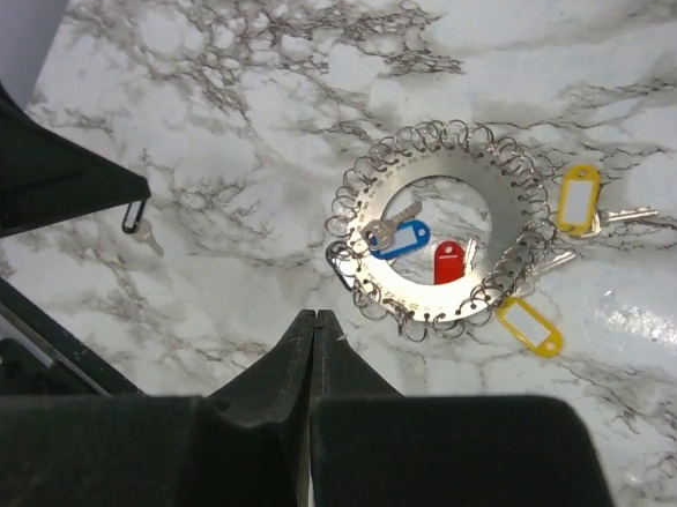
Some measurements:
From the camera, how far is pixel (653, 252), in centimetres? about 29.0 cm
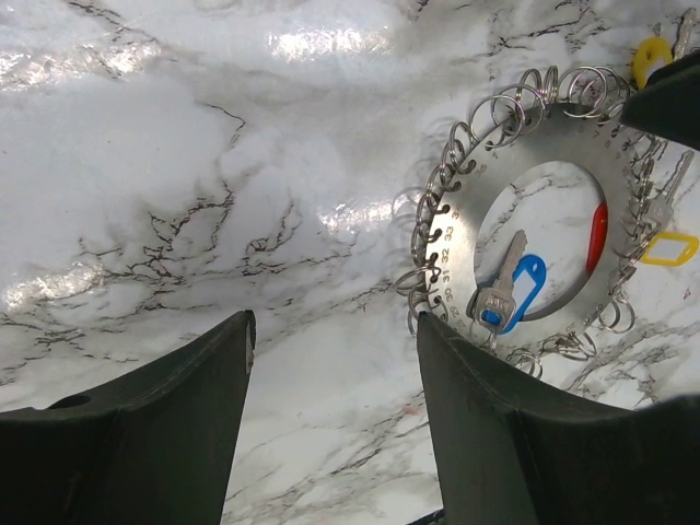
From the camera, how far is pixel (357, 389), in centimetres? about 21.8 cm
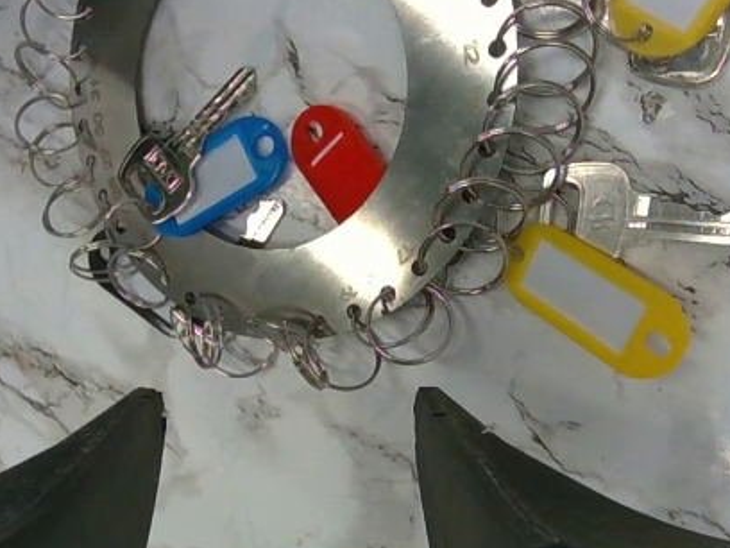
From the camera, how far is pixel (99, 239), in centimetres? about 23.3 cm
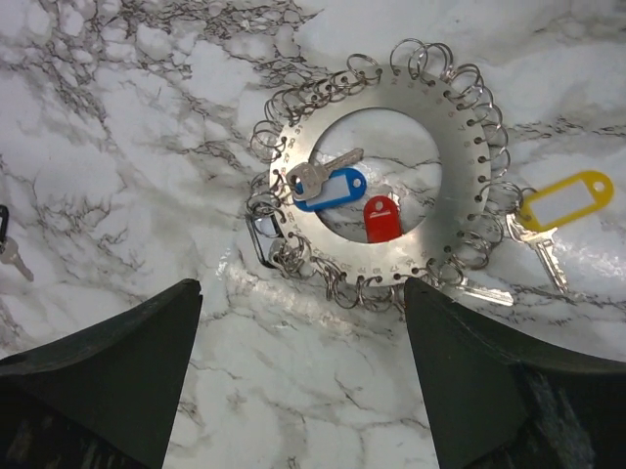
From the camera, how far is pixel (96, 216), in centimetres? about 32.7 cm
